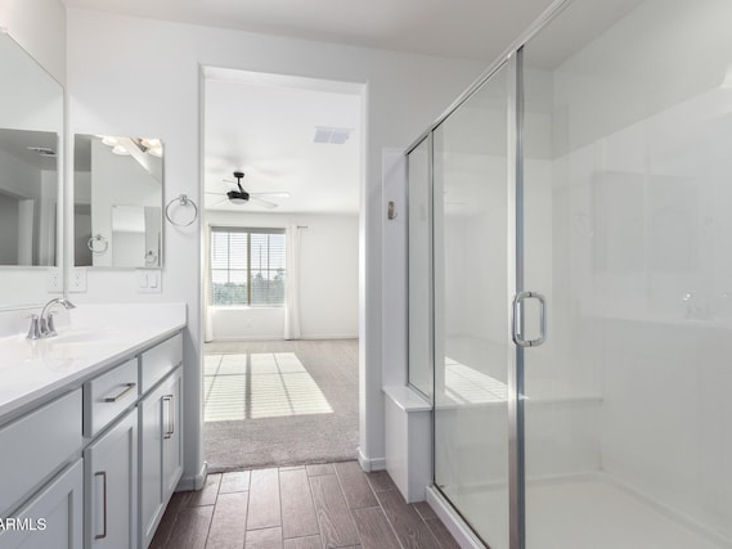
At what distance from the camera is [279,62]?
7.77 feet

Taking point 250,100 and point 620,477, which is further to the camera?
point 250,100

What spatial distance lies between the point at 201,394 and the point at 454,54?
2.54 meters

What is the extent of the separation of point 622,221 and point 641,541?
0.86m

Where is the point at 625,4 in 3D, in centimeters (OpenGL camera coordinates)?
(76, 79, -121)

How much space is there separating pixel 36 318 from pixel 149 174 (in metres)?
0.91

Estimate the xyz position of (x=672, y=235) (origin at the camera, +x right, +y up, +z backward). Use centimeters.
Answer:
(75, 10, -102)

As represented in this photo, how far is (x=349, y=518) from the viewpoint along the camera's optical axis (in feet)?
6.42

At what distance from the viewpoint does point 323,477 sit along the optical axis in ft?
7.77

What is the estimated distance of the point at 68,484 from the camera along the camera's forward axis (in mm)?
987

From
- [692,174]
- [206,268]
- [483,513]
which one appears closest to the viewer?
[692,174]

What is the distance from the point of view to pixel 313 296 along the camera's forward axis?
8.28m

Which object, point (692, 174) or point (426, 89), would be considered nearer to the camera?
point (692, 174)

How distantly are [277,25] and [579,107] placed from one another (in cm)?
170

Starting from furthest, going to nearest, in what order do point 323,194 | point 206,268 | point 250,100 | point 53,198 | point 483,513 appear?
1. point 206,268
2. point 323,194
3. point 250,100
4. point 53,198
5. point 483,513

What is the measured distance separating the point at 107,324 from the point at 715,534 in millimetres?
2483

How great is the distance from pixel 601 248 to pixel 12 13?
2.45 m

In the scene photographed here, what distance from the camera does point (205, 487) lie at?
88.3 inches

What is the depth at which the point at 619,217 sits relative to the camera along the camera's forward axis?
1156mm

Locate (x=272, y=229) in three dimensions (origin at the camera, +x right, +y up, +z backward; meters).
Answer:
(-1.84, 0.88, -8.10)

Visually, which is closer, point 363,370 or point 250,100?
point 363,370

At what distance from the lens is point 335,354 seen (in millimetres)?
6450

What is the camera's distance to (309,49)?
2.41 meters
